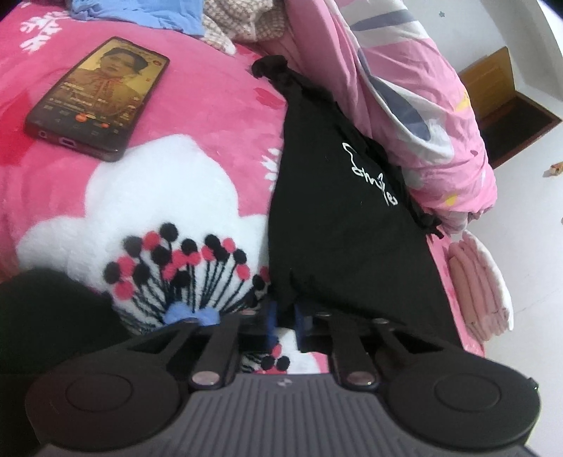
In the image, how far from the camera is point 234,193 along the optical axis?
7.48 inches

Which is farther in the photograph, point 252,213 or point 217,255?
point 252,213

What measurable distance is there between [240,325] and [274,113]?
0.986 feet

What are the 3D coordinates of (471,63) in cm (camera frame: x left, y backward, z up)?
(-181.2, -158.4, 169.4)

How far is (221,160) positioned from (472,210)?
0.956m

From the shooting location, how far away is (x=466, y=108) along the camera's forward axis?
525 mm

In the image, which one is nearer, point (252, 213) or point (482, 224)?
point (252, 213)

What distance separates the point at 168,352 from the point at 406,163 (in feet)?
2.079

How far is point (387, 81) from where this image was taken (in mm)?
440

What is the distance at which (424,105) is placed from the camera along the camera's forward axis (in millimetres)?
457

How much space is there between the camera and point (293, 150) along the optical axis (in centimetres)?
28.8

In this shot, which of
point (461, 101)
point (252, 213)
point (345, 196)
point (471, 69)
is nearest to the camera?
point (252, 213)

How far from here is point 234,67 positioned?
12.58 inches

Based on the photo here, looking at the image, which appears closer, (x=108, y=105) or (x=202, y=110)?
(x=108, y=105)

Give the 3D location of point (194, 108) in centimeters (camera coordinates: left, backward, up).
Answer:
(7.9, -20.5, 11.8)

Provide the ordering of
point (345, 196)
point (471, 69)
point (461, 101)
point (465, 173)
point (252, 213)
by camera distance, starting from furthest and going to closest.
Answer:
point (471, 69), point (465, 173), point (461, 101), point (345, 196), point (252, 213)

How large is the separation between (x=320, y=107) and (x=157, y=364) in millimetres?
512

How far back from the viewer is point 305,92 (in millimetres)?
438

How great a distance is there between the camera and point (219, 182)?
0.599ft

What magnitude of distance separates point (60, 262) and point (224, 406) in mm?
109

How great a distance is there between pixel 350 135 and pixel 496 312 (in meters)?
0.592

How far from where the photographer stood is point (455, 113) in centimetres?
49.0

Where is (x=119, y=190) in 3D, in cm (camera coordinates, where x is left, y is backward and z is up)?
(9.0, -12.4, 2.7)
